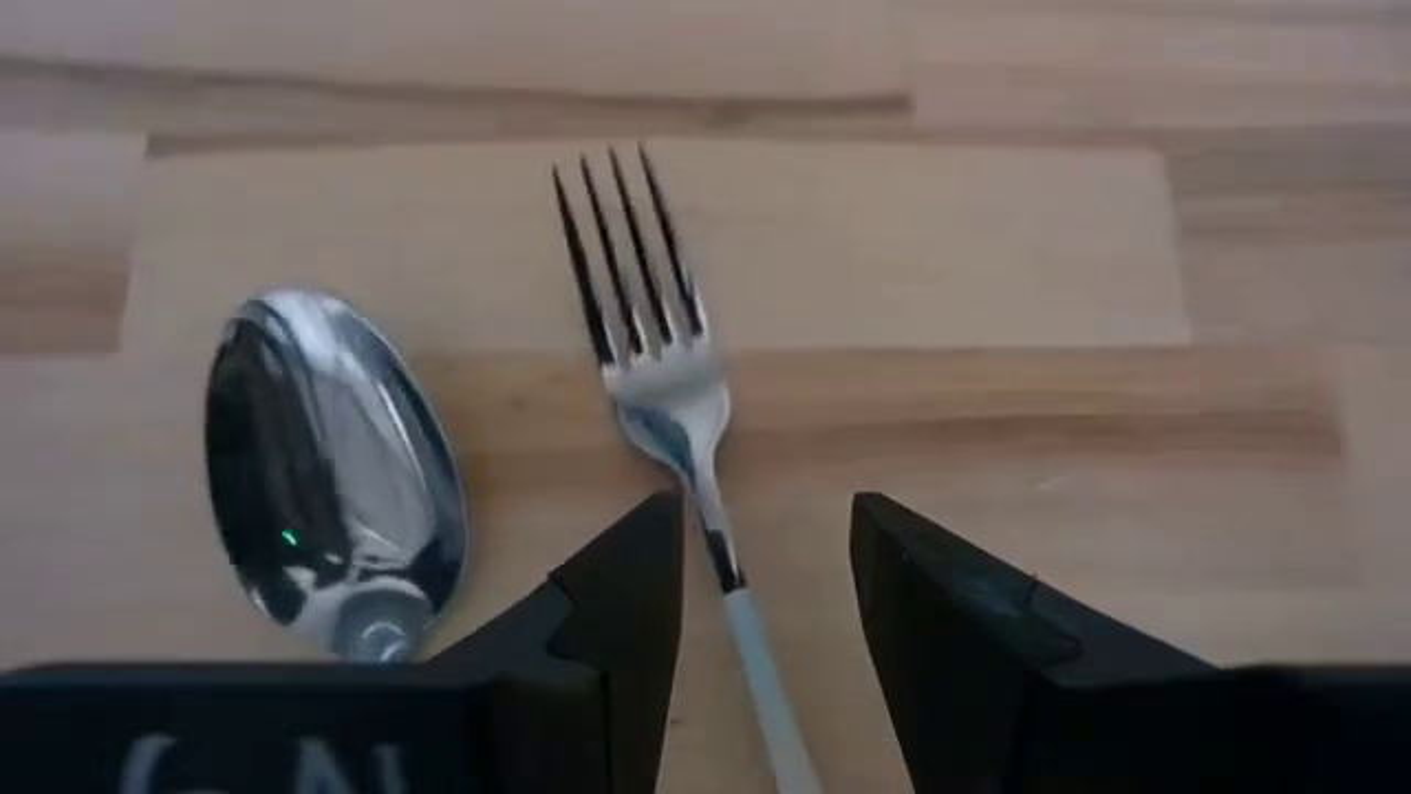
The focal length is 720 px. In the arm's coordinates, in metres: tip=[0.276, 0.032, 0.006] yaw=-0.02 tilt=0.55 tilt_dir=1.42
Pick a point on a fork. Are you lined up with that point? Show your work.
Fork: at (669, 393)
Where the gripper would land: (762, 530)
Gap right in the picture ≈ -0.016 m
Gap up in the picture ≈ 0.024 m
Picture right, in the arm's axes = (cos(yaw), sin(yaw)) = (cos(-0.02), sin(-0.02)) = (1.000, -0.020)
Picture up, in the arm's axes = (-sin(yaw), cos(yaw)) = (0.020, 1.000)
Move = gap right × picture right + gap up × picture up = -0.016 × (1.000, -0.020) + 0.024 × (0.020, 1.000) = (-0.016, 0.024) m
New position = tip + move = (0.276, 0.032) + (-0.016, 0.024) = (0.260, 0.056) m
Distance to move = √((-0.016)² + 0.024²) = 0.029 m
Lined up (within 0.02 m)? 0.029 ≥ 0.02, so no
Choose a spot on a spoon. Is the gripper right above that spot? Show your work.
Spoon: at (334, 473)
Where the gripper would land: (762, 530)
Gap right in the picture ≈ -0.068 m
Gap up in the picture ≈ 0.009 m
Picture right, in the arm's axes = (cos(yaw), sin(yaw)) = (cos(-0.02), sin(-0.02)) = (1.000, -0.020)
Picture up, in the arm's axes = (-sin(yaw), cos(yaw)) = (0.020, 1.000)
Move = gap right × picture right + gap up × picture up = -0.068 × (1.000, -0.020) + 0.009 × (0.020, 1.000) = (-0.068, 0.010) m
New position = tip + move = (0.276, 0.032) + (-0.068, 0.010) = (0.208, 0.042) m
Distance to move = √((-0.068)² + 0.010²) = 0.069 m
Lined up (within 0.02 m)? 0.069 ≥ 0.02, so no
